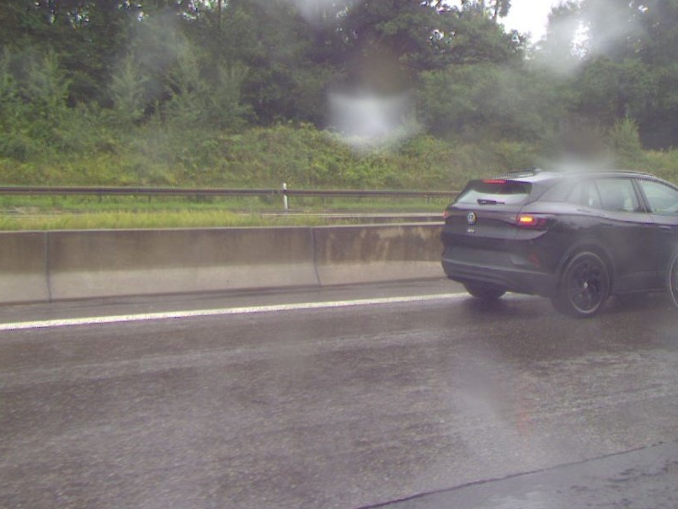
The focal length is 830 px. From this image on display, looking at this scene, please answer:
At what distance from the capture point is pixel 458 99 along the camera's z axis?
201ft

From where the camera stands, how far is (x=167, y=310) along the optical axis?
8.87 m

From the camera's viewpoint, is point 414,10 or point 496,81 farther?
point 496,81

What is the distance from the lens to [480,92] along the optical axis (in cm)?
6262

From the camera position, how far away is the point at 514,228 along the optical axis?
28.2 feet

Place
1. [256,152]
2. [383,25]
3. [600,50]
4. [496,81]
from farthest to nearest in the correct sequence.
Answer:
[600,50] → [496,81] → [383,25] → [256,152]

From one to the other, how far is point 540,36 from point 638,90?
10.9 metres

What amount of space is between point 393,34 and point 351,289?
4451 cm

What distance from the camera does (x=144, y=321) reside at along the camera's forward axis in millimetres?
10174

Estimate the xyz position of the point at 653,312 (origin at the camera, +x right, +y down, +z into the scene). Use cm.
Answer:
(221, 38, 590)

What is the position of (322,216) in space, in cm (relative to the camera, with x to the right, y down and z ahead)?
(-23, -52, 1165)

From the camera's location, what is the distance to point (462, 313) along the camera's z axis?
892cm

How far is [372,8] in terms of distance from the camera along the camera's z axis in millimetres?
55470

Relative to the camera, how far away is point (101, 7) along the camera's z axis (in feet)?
158

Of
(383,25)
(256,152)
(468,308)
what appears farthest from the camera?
(383,25)

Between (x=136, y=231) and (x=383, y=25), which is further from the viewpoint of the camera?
(x=383, y=25)

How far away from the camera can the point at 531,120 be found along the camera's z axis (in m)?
60.1

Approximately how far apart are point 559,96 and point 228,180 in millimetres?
35152

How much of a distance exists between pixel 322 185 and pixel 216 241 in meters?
26.6

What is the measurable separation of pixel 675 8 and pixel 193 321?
6595 centimetres

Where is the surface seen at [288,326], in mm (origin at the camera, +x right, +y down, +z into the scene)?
(-669, 908, 11148)

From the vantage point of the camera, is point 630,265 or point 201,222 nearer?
point 630,265

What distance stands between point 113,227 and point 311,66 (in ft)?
140
